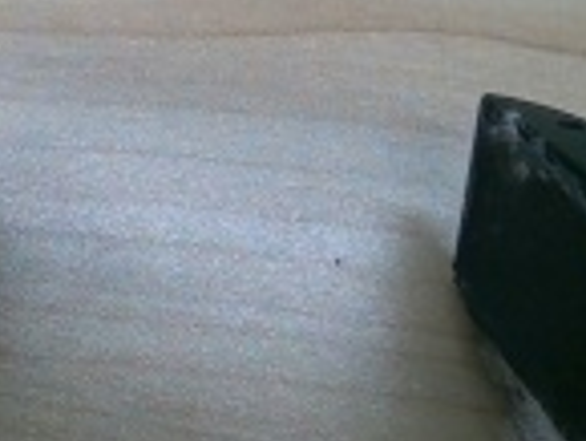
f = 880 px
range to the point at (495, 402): 111 millimetres.
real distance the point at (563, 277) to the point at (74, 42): 71 millimetres.
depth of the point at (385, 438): 107 millimetres.
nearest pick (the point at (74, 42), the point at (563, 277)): The point at (563, 277).
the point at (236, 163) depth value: 116 millimetres.
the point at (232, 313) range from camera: 109 millimetres.
